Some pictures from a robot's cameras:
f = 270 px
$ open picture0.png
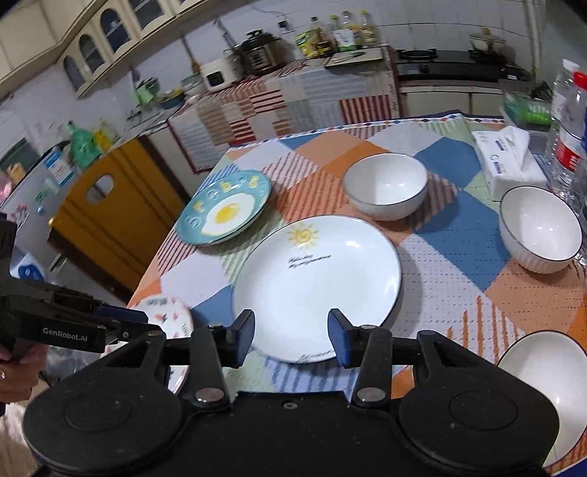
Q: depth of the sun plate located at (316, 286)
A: roughly 32.7 centimetres
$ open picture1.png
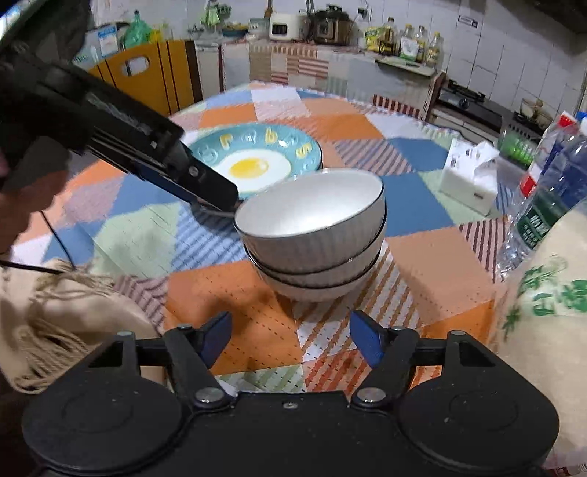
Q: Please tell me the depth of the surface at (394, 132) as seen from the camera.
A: roughly 49.9 centimetres
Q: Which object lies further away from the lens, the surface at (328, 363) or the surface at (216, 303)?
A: the surface at (216, 303)
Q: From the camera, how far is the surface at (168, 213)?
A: roughly 33.5 centimetres
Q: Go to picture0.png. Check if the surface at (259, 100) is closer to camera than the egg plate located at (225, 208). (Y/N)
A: N
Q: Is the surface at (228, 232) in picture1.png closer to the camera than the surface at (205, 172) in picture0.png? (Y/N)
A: Y
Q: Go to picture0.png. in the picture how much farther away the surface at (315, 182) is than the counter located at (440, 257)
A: roughly 17.9 centimetres
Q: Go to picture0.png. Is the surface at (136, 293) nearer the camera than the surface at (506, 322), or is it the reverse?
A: the surface at (506, 322)
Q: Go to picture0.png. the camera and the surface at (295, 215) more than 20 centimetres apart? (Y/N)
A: Y
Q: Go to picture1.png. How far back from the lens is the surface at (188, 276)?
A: roughly 27.2 centimetres
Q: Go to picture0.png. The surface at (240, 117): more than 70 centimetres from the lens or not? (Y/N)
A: Y
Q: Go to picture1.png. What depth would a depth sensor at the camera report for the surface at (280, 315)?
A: roughly 24.5 centimetres
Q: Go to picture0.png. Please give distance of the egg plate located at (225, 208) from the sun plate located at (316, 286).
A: roughly 27.3 centimetres
